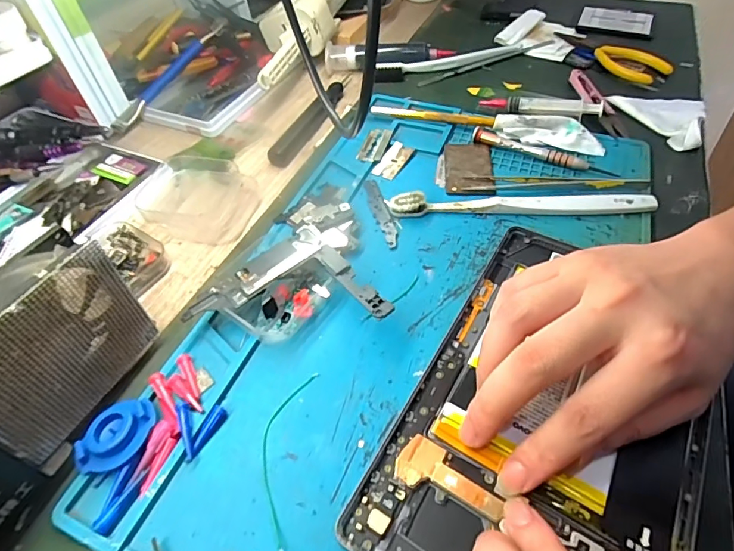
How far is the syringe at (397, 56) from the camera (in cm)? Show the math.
Opposite edges: (325, 57), (454, 55)
Physical span across the view ~ 13.6 cm
Span in pixels = sqrt((454 - 325)**2 + (57 - 55)**2) = 129 px
Focal length ~ 460 px
Depth = focal length * physical span / span in pixels = 460 * 13.6 / 129 = 48.5 cm
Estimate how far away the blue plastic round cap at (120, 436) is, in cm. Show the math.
Opposite edges: (79, 473), (151, 401)
Physical span across the view ~ 5.0 cm
Span in pixels = sqrt((151 - 79)**2 + (473 - 401)**2) = 102 px
Depth = focal length * physical span / span in pixels = 460 * 5.0 / 102 = 22.5 cm
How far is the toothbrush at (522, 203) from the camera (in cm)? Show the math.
Opposite edges: (385, 203), (658, 203)
Physical span across the view ~ 19.5 cm
Span in pixels = 658 - 385 = 273 px
Depth = focal length * physical span / span in pixels = 460 * 19.5 / 273 = 32.9 cm
